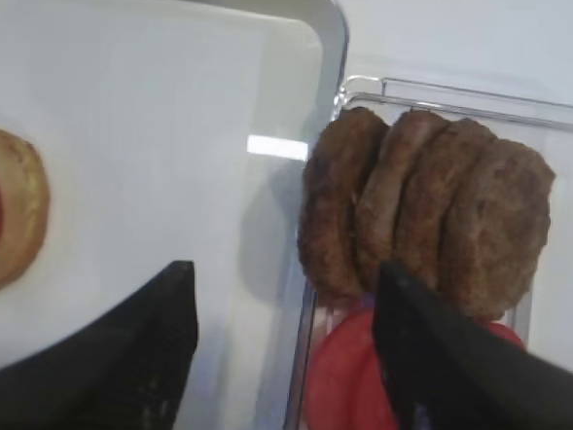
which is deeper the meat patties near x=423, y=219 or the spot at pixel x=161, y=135 the spot at pixel x=161, y=135
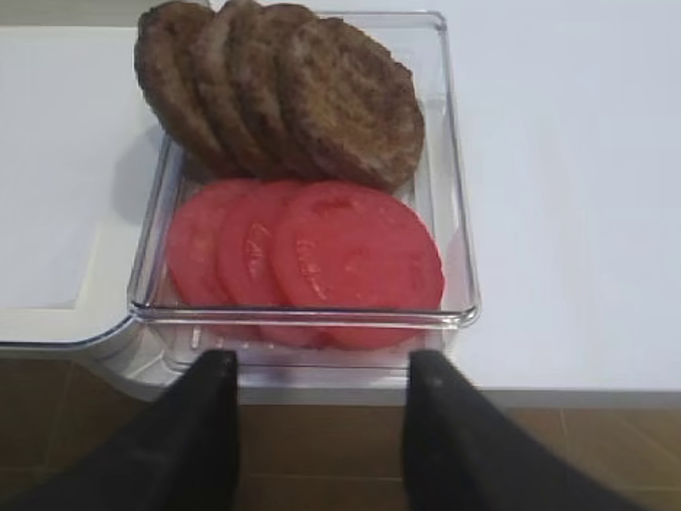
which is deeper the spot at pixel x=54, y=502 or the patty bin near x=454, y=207 the patty bin near x=454, y=207
